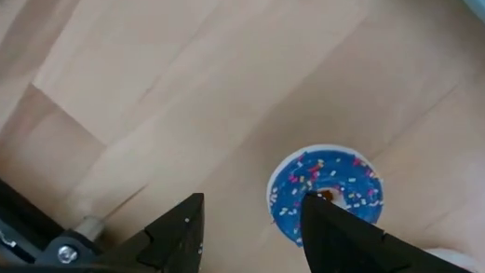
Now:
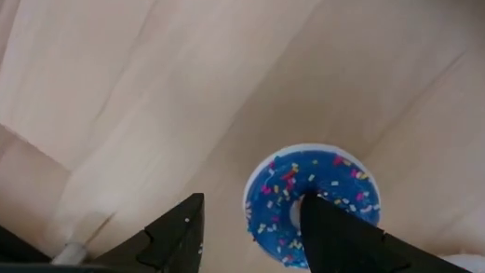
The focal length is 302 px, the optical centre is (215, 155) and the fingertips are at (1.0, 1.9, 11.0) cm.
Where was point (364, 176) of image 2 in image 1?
[375, 176]
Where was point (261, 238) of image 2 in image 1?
[281, 220]
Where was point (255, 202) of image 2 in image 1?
[281, 189]
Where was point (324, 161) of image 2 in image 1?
[345, 160]
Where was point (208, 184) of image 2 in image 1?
[233, 173]
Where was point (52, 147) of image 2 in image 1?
[91, 122]
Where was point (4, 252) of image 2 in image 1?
[29, 222]
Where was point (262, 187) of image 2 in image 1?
[289, 176]
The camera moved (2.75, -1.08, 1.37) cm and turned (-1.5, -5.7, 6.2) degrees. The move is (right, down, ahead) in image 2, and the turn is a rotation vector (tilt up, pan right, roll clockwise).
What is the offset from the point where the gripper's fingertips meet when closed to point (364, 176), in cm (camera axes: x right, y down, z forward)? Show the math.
Match in image 1: (375, 176)
Lens distortion: small
Without the rotation = (375, 176) rotated by (1.5, 5.7, -6.2) degrees = (417, 149)
Disparity in x = 417 - 364 = 53 px
Pixels from centre = 417 - 215 = 202 px
Depth = (focal length * move right - pixels from centre * move ahead) / disparity = (302 * 2.75 - 202 * 1.37) / 53 = (830.5 - 276.74) / 53 = 553.76 / 53 = 10.4 cm
Right of the camera = (x - centre x) * depth / focal length = (364 - 215) * 10.4 / 302 = 5.1 cm
Down from the camera = (y - centre y) * depth / focal length = (176 - 155) * 10.4 / 302 = 0.7 cm
Offset = (right, down, depth) - fingertips = (5.1, 0.7, 10.4) - (1.0, 1.9, 11.0) = (4.1, -1.2, -0.6) cm
Is that point where the fingertips would close? maybe
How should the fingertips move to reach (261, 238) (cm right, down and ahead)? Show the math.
Match in image 1: (281, 220)
Lens distortion: small
Without the rotation = (281, 220) rotated by (1.5, 5.7, -6.2) degrees = (319, 204)
Disparity in x = 319 - 261 = 58 px
Pixels from centre = 319 - 215 = 104 px
Depth = (focal length * move right - pixels from centre * move ahead) / disparity = (302 * 2.75 - 104 * 1.37) / 58 = (830.5 - 142.48) / 58 = 688.02 / 58 = 11.9 cm
Right of the camera = (x - centre x) * depth / focal length = (261 - 215) * 11.9 / 302 = 1.8 cm
Down from the camera = (y - centre y) * depth / focal length = (238 - 155) * 11.9 / 302 = 3.3 cm
Offset = (right, down, depth) - fingertips = (1.8, 3.3, 11.9) - (1.0, 1.9, 11.0) = (0.8, 1.4, 0.9) cm
Is that point where the fingertips would close? maybe
